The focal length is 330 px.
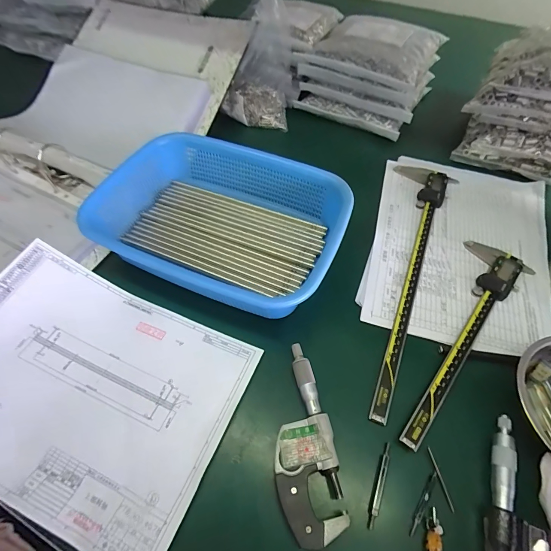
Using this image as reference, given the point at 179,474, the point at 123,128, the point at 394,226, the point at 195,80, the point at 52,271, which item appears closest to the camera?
the point at 179,474

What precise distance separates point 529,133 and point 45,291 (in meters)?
0.651

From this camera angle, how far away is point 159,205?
17.62 inches

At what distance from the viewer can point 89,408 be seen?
0.317m

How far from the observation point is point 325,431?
29.0 centimetres

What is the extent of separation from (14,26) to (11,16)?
1.6 centimetres

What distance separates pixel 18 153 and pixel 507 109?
694 millimetres

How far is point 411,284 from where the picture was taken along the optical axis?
15.56 inches

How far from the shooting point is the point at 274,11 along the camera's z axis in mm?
493

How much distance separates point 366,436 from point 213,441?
0.477 feet

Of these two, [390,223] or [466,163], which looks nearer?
[390,223]

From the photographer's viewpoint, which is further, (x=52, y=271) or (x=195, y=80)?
(x=195, y=80)

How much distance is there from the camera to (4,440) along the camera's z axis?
293 mm

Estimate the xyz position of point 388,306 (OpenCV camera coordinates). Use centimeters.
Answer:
(13.3, 3.7, 38.2)

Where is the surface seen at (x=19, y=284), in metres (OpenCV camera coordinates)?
(-0.271, 0.010, 0.345)

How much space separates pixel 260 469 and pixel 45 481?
0.186m

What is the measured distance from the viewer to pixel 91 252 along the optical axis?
41.1 cm

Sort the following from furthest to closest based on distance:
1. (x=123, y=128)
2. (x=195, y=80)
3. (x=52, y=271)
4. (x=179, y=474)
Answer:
(x=123, y=128) > (x=195, y=80) > (x=52, y=271) > (x=179, y=474)

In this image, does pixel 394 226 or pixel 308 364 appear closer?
pixel 308 364

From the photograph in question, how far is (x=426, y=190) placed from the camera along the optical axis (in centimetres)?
46.9

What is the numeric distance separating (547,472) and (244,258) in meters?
0.353

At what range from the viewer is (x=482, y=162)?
0.505 meters

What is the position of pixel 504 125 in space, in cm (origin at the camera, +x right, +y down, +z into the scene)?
(32.1, -21.1, 45.6)
